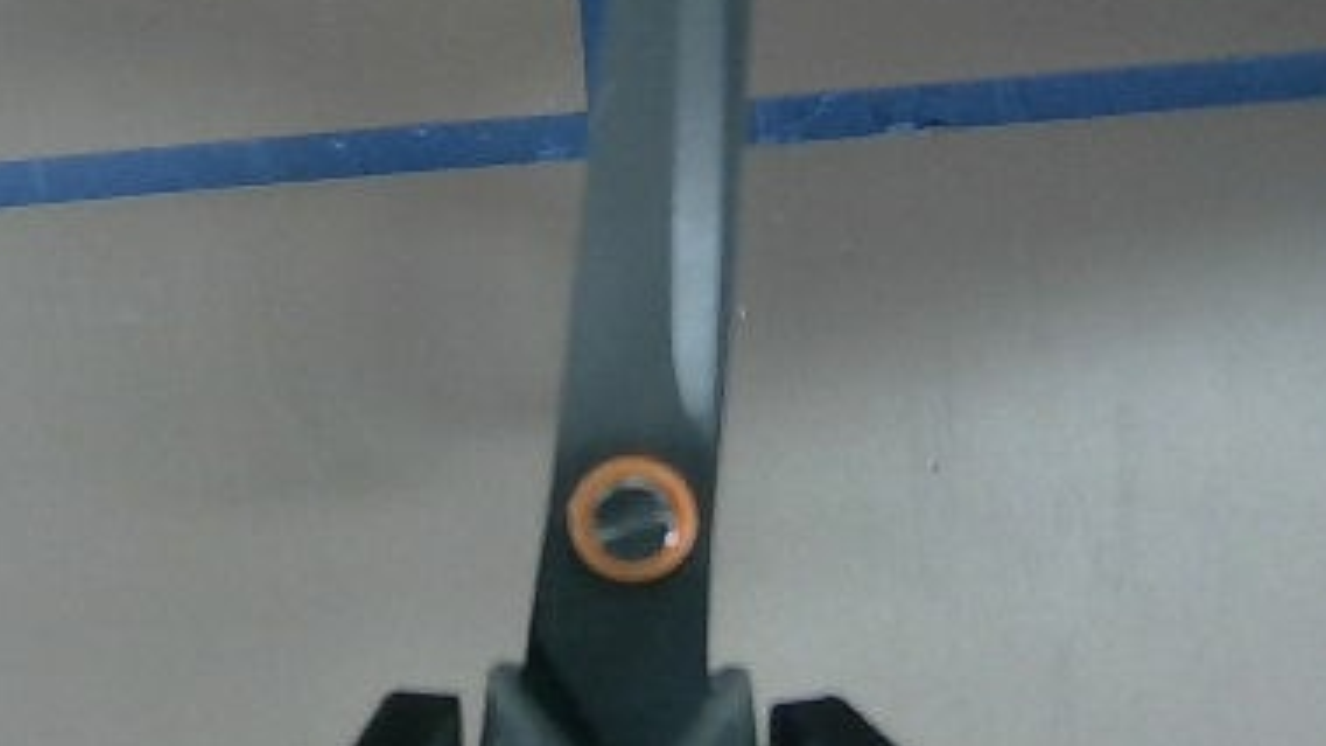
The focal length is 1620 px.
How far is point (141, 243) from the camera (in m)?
0.350
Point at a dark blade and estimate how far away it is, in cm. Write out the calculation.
Position in the image: (621, 653)
Edges: (593, 129), (740, 139)
Apparent span = sqrt((740 - 593)^2 + (139 - 129)^2) = 147 px
Physical span ≈ 1.3 cm
Distance from the camera = focal length * physical span / apparent span = 1620 * 1.3 / 147 = 14.3 cm
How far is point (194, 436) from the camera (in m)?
0.357
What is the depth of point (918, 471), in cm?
35.5
